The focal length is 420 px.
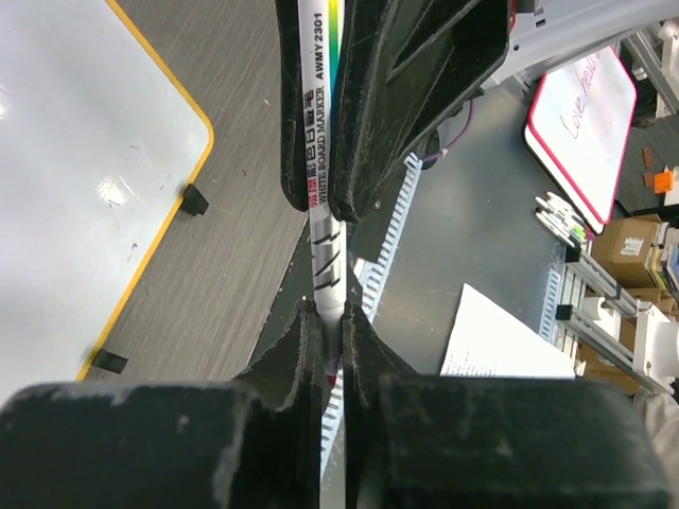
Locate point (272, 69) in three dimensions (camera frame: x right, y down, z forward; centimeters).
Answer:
(-7.6, -20.8, 46.1)

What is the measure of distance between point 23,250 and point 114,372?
13.0 cm

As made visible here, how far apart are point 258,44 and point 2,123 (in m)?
0.288

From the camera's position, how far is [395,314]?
523 millimetres

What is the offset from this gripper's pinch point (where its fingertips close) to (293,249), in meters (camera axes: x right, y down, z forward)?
(-0.048, -0.026, 0.303)

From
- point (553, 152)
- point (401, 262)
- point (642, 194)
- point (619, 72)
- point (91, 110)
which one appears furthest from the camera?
point (642, 194)

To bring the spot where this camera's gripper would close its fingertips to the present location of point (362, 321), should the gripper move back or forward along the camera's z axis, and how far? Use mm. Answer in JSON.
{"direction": "back", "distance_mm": 31}

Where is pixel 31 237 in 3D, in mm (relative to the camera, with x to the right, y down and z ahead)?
(-195, -13, 260)

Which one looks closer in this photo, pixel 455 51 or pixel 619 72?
pixel 455 51

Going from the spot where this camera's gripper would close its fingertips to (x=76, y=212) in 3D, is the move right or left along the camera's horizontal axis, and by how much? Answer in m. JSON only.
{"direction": "left", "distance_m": 0.177}

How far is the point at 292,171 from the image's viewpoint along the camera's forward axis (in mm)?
113

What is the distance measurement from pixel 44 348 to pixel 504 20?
0.325 metres

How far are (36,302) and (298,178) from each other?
25.0 cm

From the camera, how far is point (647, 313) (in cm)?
85.5

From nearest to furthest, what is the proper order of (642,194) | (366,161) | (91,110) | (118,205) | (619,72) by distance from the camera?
1. (366,161)
2. (91,110)
3. (118,205)
4. (619,72)
5. (642,194)

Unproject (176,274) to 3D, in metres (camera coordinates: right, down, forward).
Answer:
(-0.150, 0.016, 0.380)

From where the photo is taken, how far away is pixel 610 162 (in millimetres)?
878

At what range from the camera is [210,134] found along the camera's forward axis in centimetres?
37.6

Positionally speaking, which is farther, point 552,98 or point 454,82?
point 552,98

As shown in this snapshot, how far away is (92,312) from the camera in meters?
0.307

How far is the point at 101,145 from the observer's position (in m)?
0.288

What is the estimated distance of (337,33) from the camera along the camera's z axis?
9.6cm

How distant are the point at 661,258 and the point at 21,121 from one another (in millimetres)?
2614

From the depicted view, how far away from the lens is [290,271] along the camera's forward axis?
0.448 metres

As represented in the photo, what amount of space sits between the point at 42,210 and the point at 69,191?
21 millimetres

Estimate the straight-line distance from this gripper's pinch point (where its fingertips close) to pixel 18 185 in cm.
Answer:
22.3

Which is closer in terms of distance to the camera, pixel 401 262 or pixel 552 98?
pixel 401 262
